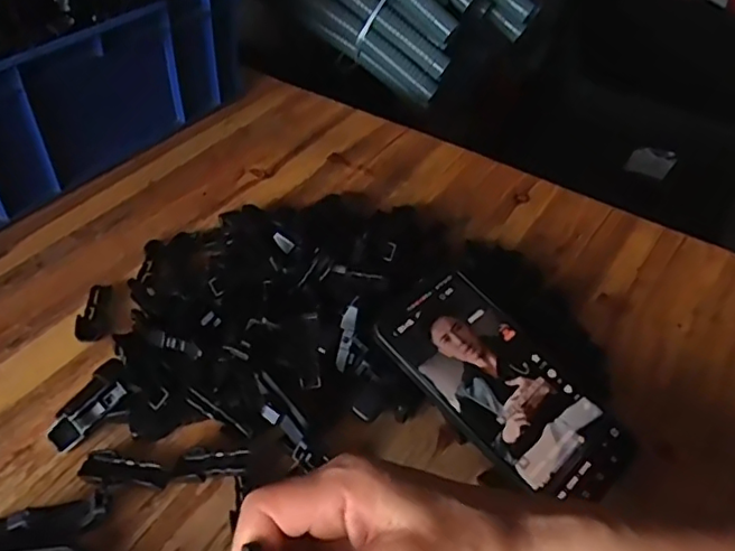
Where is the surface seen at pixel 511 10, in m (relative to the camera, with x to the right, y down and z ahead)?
(0.190, -0.350, 0.830)

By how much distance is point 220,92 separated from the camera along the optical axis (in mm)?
649

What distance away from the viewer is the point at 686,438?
0.396m

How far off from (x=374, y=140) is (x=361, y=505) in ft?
1.441

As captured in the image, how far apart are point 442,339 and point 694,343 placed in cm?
20.5

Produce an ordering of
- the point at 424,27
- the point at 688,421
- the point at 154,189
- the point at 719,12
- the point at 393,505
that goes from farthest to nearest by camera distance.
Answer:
the point at 719,12 → the point at 424,27 → the point at 154,189 → the point at 688,421 → the point at 393,505

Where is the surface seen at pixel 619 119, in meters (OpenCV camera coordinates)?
(0.480, -0.298, 1.199)

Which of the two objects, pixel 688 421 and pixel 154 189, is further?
pixel 154 189

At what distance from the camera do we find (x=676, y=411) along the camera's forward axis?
41.4cm

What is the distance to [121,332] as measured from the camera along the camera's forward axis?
0.440 m

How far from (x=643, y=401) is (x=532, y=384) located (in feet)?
0.275

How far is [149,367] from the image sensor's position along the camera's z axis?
0.402 metres

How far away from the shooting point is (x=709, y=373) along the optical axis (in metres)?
0.443

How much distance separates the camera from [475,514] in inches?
9.57

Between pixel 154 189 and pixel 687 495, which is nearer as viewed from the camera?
pixel 687 495

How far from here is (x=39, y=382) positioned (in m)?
0.411

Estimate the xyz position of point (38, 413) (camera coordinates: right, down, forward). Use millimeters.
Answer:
(-205, 86, 392)

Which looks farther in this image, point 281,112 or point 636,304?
point 281,112

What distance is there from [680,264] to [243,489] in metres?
0.388

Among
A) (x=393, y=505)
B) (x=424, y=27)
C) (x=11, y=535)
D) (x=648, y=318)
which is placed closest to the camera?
(x=393, y=505)

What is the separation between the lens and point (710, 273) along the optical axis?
0.513 m

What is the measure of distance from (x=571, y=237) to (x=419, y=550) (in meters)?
0.366

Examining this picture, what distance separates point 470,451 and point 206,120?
0.438 m
